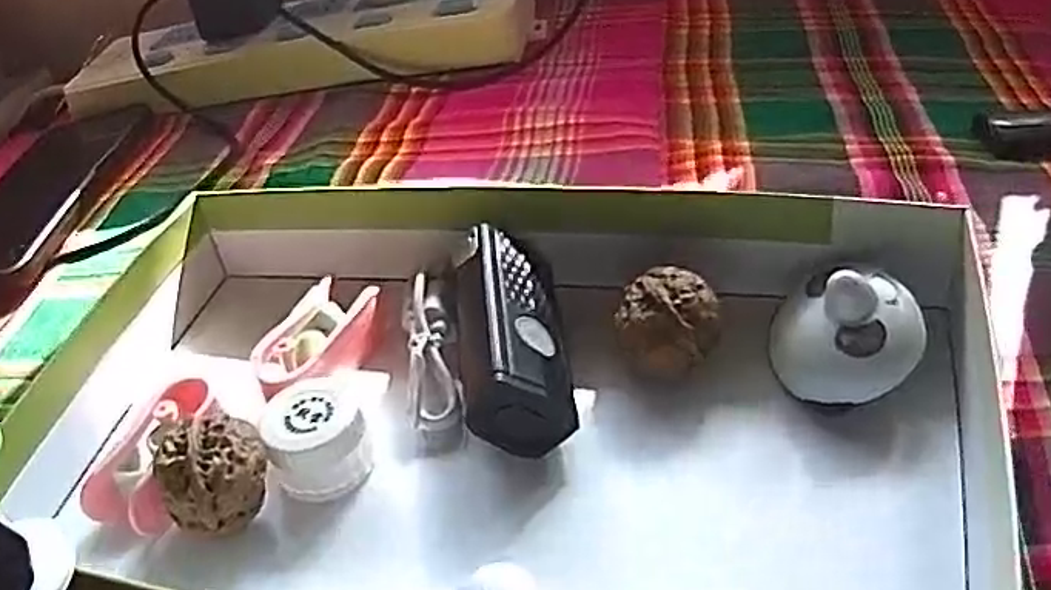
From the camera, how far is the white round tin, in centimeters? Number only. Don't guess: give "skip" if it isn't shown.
22.6
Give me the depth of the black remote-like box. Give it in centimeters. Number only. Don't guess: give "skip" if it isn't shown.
23.1
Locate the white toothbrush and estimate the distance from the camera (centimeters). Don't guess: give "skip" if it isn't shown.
skip
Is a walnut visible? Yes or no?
Yes.
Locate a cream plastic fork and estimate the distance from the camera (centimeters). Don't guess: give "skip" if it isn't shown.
skip
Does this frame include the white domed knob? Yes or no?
Yes.
